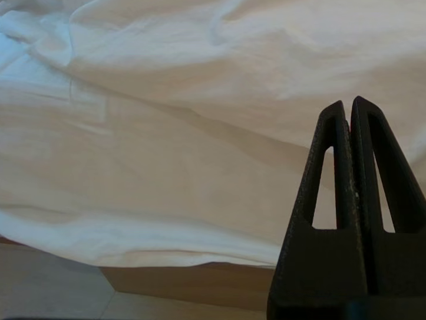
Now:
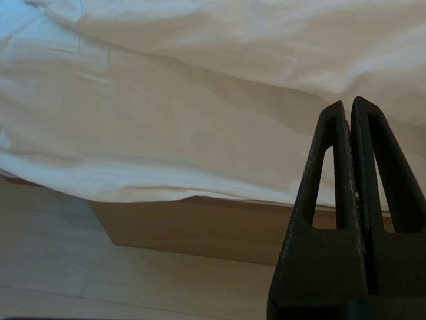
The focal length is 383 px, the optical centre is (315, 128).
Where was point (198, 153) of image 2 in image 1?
[216, 213]
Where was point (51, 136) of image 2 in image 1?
[41, 190]
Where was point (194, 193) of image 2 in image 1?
[211, 258]
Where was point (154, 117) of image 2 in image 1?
[162, 173]
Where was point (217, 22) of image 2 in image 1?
[246, 72]
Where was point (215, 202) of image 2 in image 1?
[236, 267]
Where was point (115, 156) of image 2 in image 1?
[116, 213]
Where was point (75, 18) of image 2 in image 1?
[64, 62]
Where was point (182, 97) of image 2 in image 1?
[198, 152]
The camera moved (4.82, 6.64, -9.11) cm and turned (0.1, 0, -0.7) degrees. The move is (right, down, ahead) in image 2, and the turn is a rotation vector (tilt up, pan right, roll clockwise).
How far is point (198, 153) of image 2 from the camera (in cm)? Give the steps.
Match in image 1: (216, 213)
Lens distortion: small
Corrected for the turn = (216, 213) rotated by (-0.1, 0, 0.7) degrees = (215, 212)
Shift in y = 212 − 153 = 59 px
Pixels from centre = 212 − 128 = 84 px
Depth = (focal length × move down − pixels from centre × move ahead) ÷ shift = (383 × 6.64 − 84 × (-9.11)) ÷ 59 = (2543.12 − (-765.24)) ÷ 59 = 3308.36 ÷ 59 = 56.1 cm
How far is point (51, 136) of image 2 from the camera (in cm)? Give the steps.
Match in image 1: (41, 190)
Lens distortion: small
Corrected for the turn = (41, 190) rotated by (-0.1, 0, 0.7) degrees = (40, 187)
Shift in y = 187 − 136 = 51 px
Pixels from centre = 187 − 128 = 59 px
Depth = (focal length × move down − pixels from centre × move ahead) ÷ shift = (383 × 6.64 − 59 × (-9.11)) ÷ 51 = (2543.12 − (-537.49)) ÷ 51 = 3080.61 ÷ 51 = 60.4 cm
